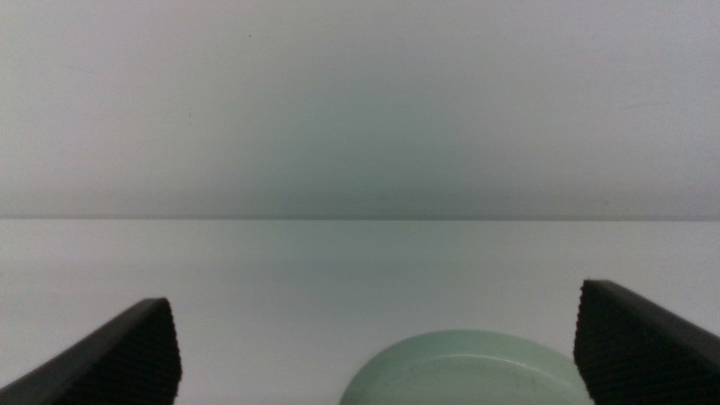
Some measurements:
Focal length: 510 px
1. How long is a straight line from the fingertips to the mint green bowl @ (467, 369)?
30.1 cm
